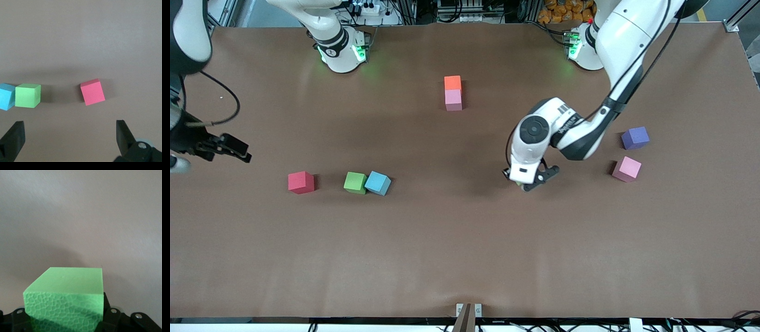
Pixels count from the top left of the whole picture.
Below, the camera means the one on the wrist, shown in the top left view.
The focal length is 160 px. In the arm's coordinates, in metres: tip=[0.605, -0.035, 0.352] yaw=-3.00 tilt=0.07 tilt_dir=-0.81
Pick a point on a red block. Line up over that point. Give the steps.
Red block: pixel (92, 92)
Spot straight below the gripper: (81, 77)
Gap right in the image ≈ 0.036 m
Gap up in the image ≈ -0.036 m
Image right, in the arm's axes = (cos(yaw), sin(yaw)) = (cos(-3.00), sin(-3.00)) = (-0.990, -0.141)
Image up, in the arm's axes = (-sin(yaw), cos(yaw)) = (0.141, -0.990)
Move = gap right × image right + gap up × image up = 0.036 × (-0.990, -0.141) + (-0.036) × (0.141, -0.990) = (-0.041, 0.031) m
Goal = tip + move = (0.605, -0.035) + (-0.041, 0.031) = (0.564, -0.004) m
Distance to move = √((-0.041)² + 0.031²) = 0.051 m
Lined up before moving (within 0.02 m)? 0.051 ≥ 0.02, so no
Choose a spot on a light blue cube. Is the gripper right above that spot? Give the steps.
Light blue cube: pixel (2, 96)
Spot straight below the gripper: (81, 77)
Gap right in the image ≈ -0.234 m
Gap up in the image ≈ -0.050 m
Image right, in the arm's axes = (cos(yaw), sin(yaw)) = (cos(-3.00), sin(-3.00)) = (-0.990, -0.141)
Image up, in the arm's axes = (-sin(yaw), cos(yaw)) = (0.141, -0.990)
Move = gap right × image right + gap up × image up = -0.234 × (-0.990, -0.141) + (-0.050) × (0.141, -0.990) = (0.225, 0.082) m
Goal = tip + move = (0.605, -0.035) + (0.225, 0.082) = (0.830, 0.047) m
Distance to move = √(0.225² + 0.082²) = 0.239 m
Lined up (within 0.02 m)? 0.239 ≥ 0.02, so no
